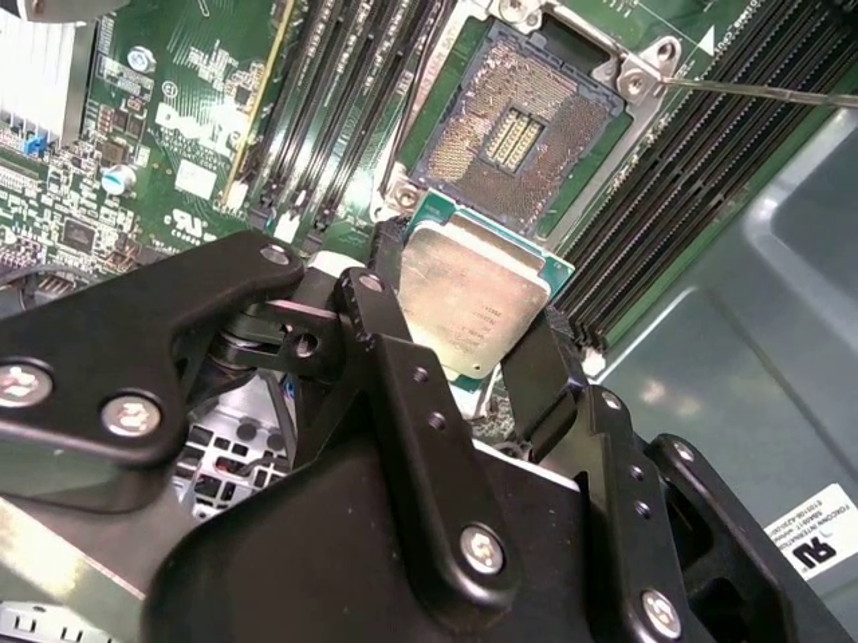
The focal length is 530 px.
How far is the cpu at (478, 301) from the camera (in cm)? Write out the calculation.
True span ≈ 4.3 cm
Opposite edges: (405, 246), (522, 334)
Apparent span = √((522 - 405)² + (334 - 246)²) = 146 px
Depth = focal length × true span / apparent span = 530 × 4.3 / 146 = 15.6 cm
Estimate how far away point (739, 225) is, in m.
0.199
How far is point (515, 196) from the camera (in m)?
0.194
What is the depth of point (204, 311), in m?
0.085
